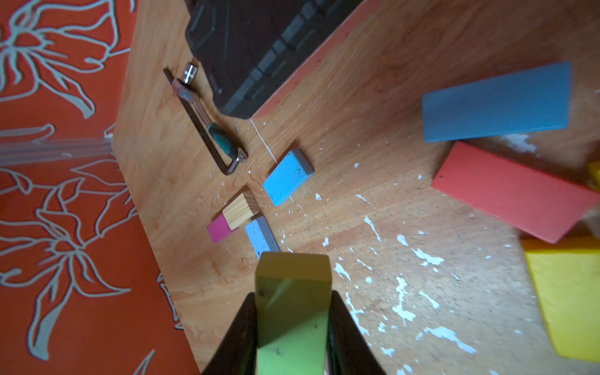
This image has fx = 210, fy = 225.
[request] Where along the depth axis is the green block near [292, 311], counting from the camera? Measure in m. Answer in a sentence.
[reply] From the lens, the green block near [292, 311] is about 0.083 m away.
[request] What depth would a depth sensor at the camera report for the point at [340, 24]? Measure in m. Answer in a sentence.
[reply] The camera sees the point at [340, 24] at a depth of 0.136 m.
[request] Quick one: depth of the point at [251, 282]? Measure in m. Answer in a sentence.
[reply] From the viewpoint of this photo, the point at [251, 282] is 0.318 m away.
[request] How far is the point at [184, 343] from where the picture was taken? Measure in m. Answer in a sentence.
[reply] The point at [184, 343] is at a depth of 0.603 m.
